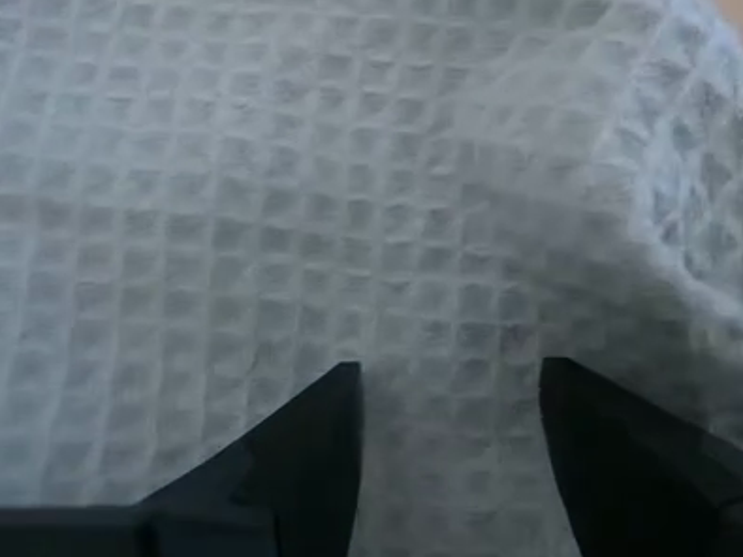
the cloth at pixel x=348, y=181 height off gripper centerline, wrist view (millimetres): up: 34
side shift to align with the cloth at pixel x=348, y=181 (millimetres): left: 18
fingertip approach offset of the cloth at pixel x=348, y=181 (millimetres): 17
